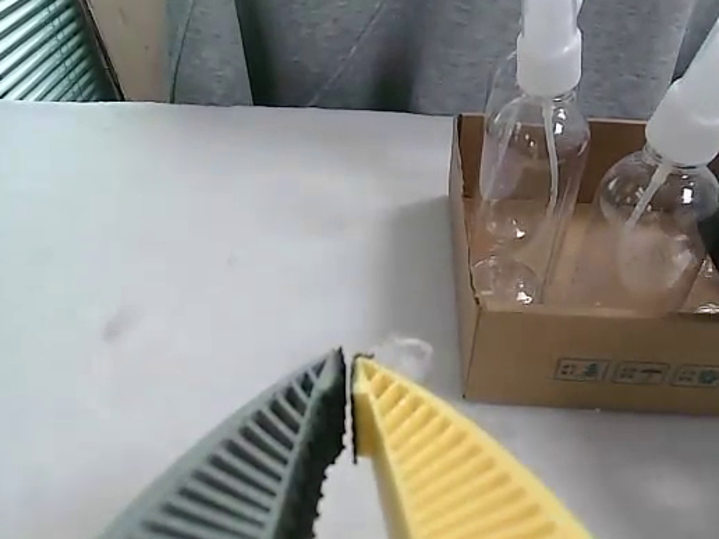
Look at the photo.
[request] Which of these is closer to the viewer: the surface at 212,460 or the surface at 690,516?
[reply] The surface at 212,460
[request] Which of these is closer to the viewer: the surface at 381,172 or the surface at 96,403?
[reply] The surface at 96,403
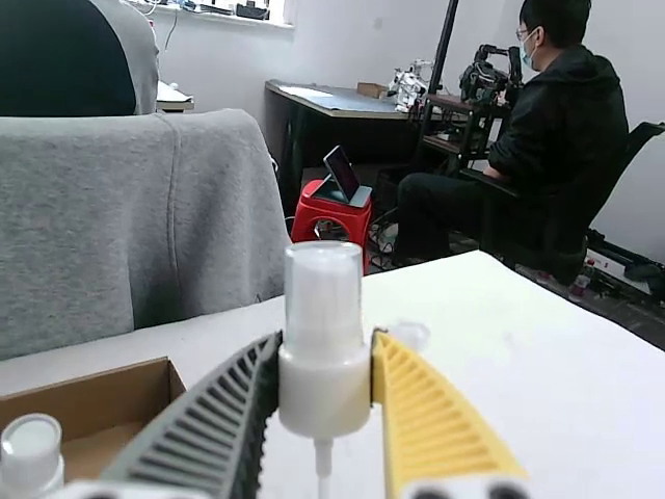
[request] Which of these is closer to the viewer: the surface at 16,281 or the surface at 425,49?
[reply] The surface at 16,281
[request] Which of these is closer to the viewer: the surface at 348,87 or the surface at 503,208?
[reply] The surface at 503,208
